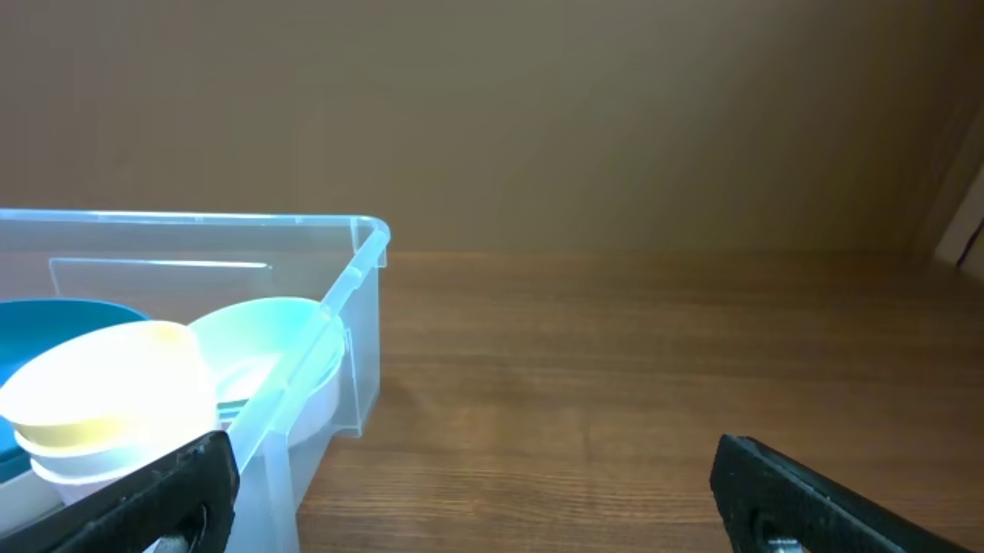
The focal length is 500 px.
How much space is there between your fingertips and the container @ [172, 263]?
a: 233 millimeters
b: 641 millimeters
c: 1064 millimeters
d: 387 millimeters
d: 387 millimeters
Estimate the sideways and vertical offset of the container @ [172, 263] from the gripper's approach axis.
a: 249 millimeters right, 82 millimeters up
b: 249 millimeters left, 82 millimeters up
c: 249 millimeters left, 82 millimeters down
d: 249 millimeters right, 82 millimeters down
c: 249 millimeters left, 82 millimeters down
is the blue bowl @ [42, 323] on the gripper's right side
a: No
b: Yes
a: No
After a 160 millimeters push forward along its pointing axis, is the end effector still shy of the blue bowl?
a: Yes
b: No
a: Yes
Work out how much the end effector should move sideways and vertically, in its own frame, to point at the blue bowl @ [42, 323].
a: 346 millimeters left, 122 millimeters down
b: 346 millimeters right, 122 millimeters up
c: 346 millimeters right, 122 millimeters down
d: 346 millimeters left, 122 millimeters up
a: 346 millimeters left, 122 millimeters down
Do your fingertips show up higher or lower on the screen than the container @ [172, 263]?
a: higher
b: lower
b: lower
